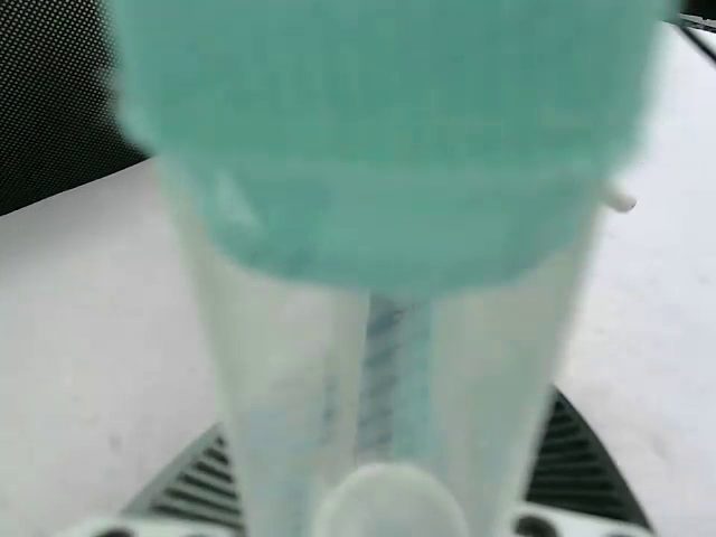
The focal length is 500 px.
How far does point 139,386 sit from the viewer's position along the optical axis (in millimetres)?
259

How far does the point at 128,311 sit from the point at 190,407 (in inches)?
3.41

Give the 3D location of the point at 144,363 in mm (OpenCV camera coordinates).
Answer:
(-112, 47, 269)

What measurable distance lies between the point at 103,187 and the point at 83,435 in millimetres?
218

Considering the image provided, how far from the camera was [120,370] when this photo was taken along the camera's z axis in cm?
26.8

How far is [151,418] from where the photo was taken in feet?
0.800

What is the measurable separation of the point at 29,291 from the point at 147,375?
126 millimetres

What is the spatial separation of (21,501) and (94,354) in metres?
0.079

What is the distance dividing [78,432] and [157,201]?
0.181 metres

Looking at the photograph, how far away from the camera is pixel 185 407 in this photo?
245mm

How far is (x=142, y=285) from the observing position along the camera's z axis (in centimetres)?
31.0

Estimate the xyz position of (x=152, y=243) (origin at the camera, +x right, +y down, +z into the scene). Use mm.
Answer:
(-136, -20, 338)

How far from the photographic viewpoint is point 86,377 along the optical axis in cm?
26.9

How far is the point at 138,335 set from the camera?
283 millimetres

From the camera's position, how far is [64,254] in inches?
13.59

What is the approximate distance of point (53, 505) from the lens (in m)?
0.222

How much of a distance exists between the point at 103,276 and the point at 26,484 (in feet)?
0.433

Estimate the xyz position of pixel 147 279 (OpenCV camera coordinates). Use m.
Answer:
(-0.130, 0.003, 0.314)
